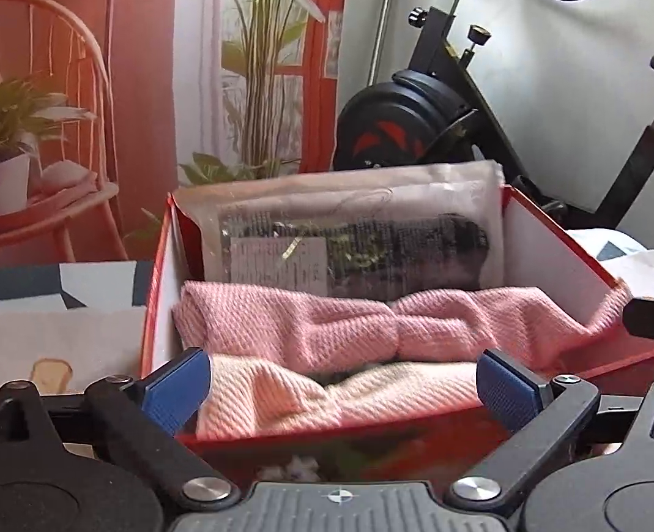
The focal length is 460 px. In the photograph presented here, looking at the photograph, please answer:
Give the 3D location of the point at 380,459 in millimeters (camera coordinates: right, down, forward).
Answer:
(24, 88, 194)

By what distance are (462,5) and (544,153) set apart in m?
0.515

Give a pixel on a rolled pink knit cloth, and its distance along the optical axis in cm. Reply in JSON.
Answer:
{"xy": [350, 322], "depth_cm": 28.1}

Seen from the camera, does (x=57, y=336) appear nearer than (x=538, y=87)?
Yes

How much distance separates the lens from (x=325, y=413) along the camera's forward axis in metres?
0.224

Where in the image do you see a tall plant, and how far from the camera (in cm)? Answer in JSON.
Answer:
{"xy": [265, 16], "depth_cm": 74.4}

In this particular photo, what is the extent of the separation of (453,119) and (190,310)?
962 mm

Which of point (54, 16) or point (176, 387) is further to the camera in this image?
point (54, 16)

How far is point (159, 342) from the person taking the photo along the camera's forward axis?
226 millimetres

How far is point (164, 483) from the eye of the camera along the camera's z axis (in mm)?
63

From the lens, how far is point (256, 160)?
898 millimetres

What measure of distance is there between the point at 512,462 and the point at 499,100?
1.365 meters

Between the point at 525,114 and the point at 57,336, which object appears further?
the point at 525,114

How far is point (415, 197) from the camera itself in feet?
1.179

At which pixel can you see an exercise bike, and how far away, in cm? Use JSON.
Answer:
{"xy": [405, 118], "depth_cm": 114.5}

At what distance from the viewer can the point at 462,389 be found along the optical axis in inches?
9.52

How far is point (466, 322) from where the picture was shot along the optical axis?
296 millimetres

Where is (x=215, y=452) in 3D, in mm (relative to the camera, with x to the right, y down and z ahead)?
(-45, 74, 169)

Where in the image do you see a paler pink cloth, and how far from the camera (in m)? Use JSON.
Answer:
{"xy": [289, 393], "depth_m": 0.231}

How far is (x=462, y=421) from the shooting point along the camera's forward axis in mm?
192

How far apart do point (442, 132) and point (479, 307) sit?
84.1cm

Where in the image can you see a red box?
[589, 365]
